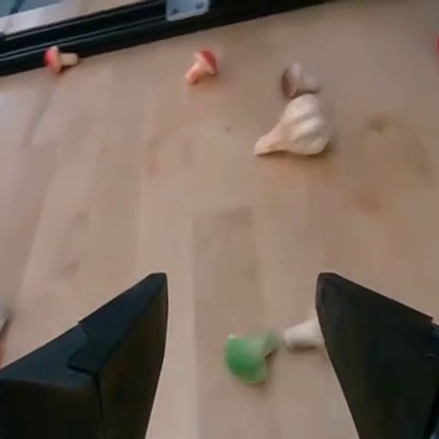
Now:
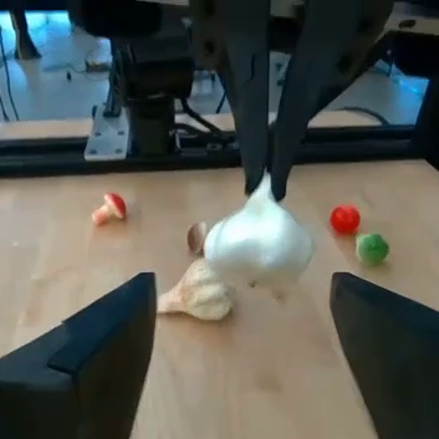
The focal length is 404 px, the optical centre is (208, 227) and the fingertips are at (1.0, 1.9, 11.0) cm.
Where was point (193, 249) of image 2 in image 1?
[287, 92]
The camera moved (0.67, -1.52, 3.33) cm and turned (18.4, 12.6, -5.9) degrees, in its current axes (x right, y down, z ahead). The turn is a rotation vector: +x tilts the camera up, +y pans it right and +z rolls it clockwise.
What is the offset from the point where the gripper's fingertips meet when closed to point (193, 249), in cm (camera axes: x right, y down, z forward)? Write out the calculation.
Same point in image 1: (287, 92)
Lens distortion: small
Corrected for the turn = (287, 92) rotated by (-18.4, -12.6, 5.9) degrees = (201, 232)
Parallax in y = 232 - 249 = -17 px
Pixels from centre = 232 - 227 = 5 px
Depth = (focal length * move down - pixels from centre * move ahead) / parallax = (404 * (-1.52) - 5 * 3.33) / (-17) = (-614.08 - 16.65) / (-17) = -630.73 / (-17) = 37.1 cm
Right of the camera = (x - centre x) * depth / focal length = (193 - 208) * 37.1 / 404 = -1.4 cm
Down from the camera = (y - centre y) * depth / focal length = (249 - 227) * 37.1 / 404 = 2.0 cm
From the fingertips = (right, down, depth) - fingertips = (-1.4, 2.0, 37.1) - (1.0, 1.9, 11.0) = (-2.4, 0.1, 26.1) cm
Would the fingertips close on that exact spot? no
